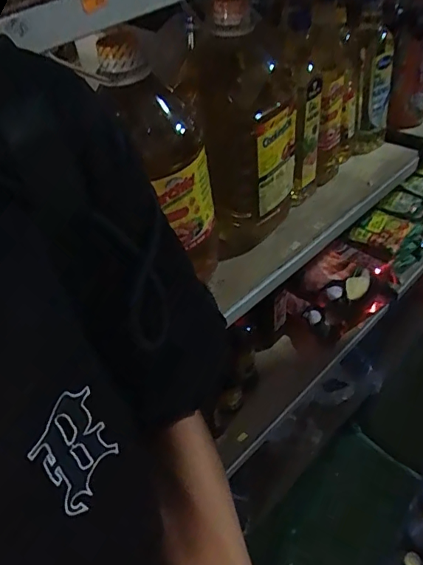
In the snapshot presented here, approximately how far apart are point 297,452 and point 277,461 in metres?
0.062

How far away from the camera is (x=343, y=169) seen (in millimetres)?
936

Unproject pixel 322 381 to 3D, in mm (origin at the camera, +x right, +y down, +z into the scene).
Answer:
(351, 311, 1514)

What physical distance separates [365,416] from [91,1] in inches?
58.56

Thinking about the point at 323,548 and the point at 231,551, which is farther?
the point at 323,548

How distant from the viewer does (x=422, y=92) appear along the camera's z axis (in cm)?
89.9

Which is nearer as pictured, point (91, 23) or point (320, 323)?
point (91, 23)

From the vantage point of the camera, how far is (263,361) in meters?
1.197

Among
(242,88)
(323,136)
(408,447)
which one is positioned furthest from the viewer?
(408,447)

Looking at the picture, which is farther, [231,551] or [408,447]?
[408,447]

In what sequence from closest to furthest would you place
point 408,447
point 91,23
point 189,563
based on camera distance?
point 189,563 < point 91,23 < point 408,447

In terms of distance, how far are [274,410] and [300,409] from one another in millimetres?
345

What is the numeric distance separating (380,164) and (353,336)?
16.78 inches

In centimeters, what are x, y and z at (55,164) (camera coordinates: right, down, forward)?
(-7.2, -5.5, 22.6)

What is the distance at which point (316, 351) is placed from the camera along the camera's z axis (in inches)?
45.08

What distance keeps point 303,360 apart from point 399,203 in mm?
556

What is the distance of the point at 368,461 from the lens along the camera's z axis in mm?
1480

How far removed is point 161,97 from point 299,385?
2.615 feet

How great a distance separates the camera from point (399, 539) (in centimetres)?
111.7

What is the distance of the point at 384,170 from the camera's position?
1.016 m

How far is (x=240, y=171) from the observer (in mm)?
701

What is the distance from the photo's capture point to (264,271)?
2.508 ft

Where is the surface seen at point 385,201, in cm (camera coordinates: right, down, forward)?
(49.6, -23.1, 137.2)
